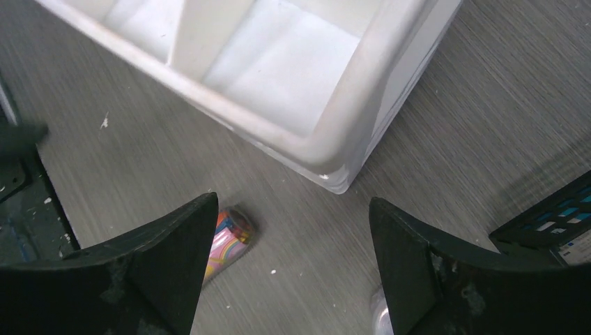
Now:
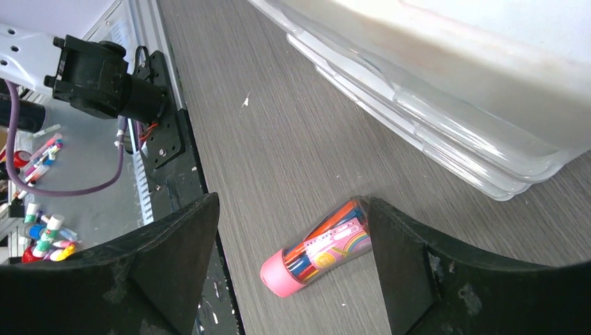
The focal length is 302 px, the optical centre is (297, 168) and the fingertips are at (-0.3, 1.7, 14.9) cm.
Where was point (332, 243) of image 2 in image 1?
[211, 253]
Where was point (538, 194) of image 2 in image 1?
[361, 183]
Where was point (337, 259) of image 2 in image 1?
[216, 268]
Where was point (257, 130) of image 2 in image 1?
[121, 152]
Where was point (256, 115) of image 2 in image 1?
[118, 136]
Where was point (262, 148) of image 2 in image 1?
[129, 170]
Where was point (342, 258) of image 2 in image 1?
[220, 266]
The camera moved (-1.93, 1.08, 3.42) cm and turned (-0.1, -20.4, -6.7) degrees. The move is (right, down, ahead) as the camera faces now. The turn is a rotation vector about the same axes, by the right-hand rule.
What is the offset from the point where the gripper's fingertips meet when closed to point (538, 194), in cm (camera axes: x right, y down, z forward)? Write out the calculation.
Same point in image 1: (361, 183)
Lens distortion: small
With the camera's turn undone = (361, 183) rotated by (0.1, 20.4, 6.7) degrees = (485, 200)
Shift in x = 485 - 538 = -53 px
Pixels from centre = 485 - 297 = 188 px
Depth = (focal length * move right - pixels from centre * move ahead) / shift = (302 * (-1.93) - 188 * 3.42) / (-53) = (-582.86 - 642.96) / (-53) = -1225.82 / (-53) = 23.1 cm
Right of the camera: about 18.7 cm
Down from the camera: about 2.0 cm
From the fingertips = (right, down, depth) - fingertips = (18.7, 2.0, 23.1) - (-0.3, 1.7, 14.9) = (19.0, 0.3, 8.2) cm
Is that point where the fingertips would close? no
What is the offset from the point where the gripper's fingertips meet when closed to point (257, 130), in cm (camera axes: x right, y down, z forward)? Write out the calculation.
Same point in image 1: (121, 152)
Lens distortion: small
With the camera's turn undone = (121, 152) rotated by (0.1, 20.4, 6.7) degrees = (247, 141)
Shift in y = 141 - 130 = 11 px
Pixels from centre = 141 - 168 = -27 px
Depth = (focal length * move down - pixels from centre * move ahead) / shift = (302 * 1.08 - (-27) * 3.42) / 11 = (326.16 - (-92.34)) / 11 = 418.5 / 11 = 38.0 cm
Right of the camera = (x - centre x) * depth / focal length = (257 - 297) * 38.0 / 302 = -5.0 cm
Down from the camera = (y - centre y) * depth / focal length = (130 - 168) * 38.0 / 302 = -4.8 cm
From the fingertips = (right, down, depth) - fingertips = (-5.0, -4.8, 38.0) - (-0.3, 1.7, 14.9) = (-4.7, -6.5, 23.1) cm
Is that point where the fingertips would close? no
